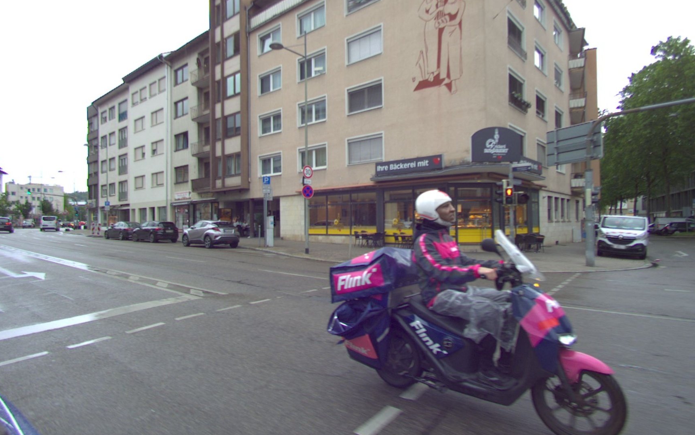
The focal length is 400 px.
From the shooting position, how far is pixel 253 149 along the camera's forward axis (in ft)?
93.0

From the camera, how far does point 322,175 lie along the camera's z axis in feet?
78.9

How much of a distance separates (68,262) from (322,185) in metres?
13.8

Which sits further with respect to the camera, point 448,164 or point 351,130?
point 351,130

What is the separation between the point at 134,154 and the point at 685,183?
82.2m

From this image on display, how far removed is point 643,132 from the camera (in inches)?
1757

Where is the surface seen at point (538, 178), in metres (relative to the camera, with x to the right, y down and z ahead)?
(9.92, -1.96, 21.53)

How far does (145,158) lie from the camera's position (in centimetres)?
3962

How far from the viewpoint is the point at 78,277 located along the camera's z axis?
985 cm

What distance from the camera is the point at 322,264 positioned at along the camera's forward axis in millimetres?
14380

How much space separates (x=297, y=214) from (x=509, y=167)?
43.7 ft

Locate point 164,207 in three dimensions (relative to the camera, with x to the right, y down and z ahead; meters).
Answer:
(-17.20, -0.87, 36.90)

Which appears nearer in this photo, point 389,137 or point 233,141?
point 389,137

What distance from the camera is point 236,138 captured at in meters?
29.3

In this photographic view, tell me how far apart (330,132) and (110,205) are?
28.1 meters

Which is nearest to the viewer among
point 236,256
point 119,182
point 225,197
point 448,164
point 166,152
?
point 236,256

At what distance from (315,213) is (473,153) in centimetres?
1627

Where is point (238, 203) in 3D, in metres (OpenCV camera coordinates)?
(-9.07, -1.16, 33.03)

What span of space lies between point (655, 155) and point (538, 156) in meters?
39.3

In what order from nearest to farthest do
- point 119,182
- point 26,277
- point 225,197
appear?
point 26,277 < point 225,197 < point 119,182

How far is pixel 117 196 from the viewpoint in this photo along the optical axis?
44.6 meters

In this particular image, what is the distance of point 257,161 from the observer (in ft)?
92.0

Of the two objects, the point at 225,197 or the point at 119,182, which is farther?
the point at 119,182
